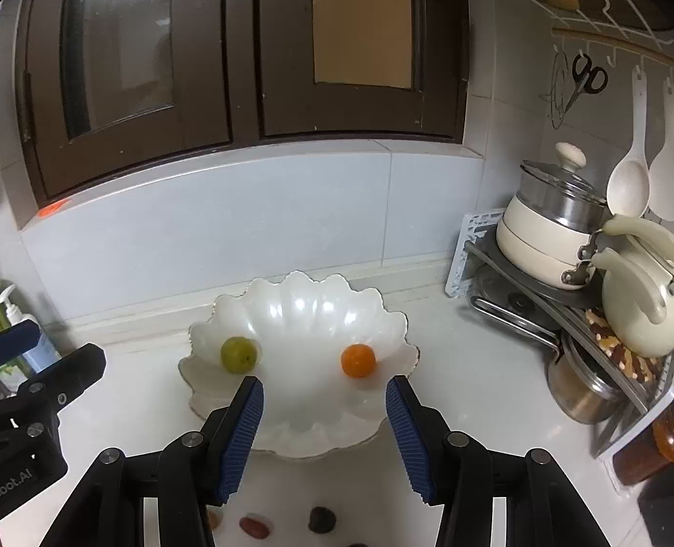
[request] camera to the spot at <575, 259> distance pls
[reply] It's about 30 centimeters away.
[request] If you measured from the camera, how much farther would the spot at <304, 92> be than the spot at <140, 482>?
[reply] The gap is 32 centimeters.
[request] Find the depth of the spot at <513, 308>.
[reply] Roughly 45 centimeters.
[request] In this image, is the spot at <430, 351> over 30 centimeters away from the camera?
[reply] yes
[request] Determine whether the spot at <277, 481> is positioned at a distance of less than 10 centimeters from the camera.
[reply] no
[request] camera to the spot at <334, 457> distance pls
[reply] That's 28 centimeters.
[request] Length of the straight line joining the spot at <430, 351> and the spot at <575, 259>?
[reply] That's roughly 25 centimeters.
